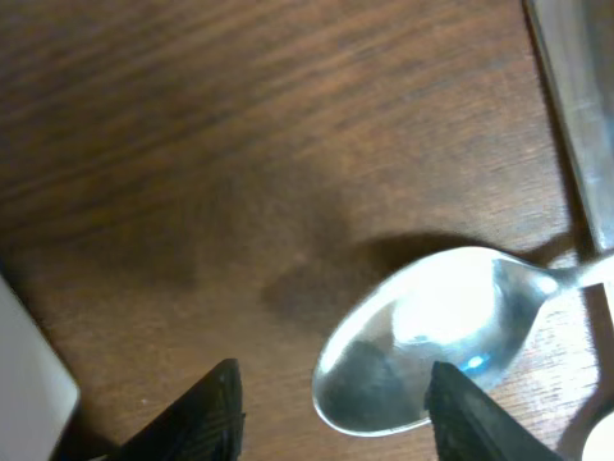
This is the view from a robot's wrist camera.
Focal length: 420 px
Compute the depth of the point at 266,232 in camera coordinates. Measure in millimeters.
113 millimetres

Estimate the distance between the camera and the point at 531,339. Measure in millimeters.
114 millimetres

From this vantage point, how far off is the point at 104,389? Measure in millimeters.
136 millimetres

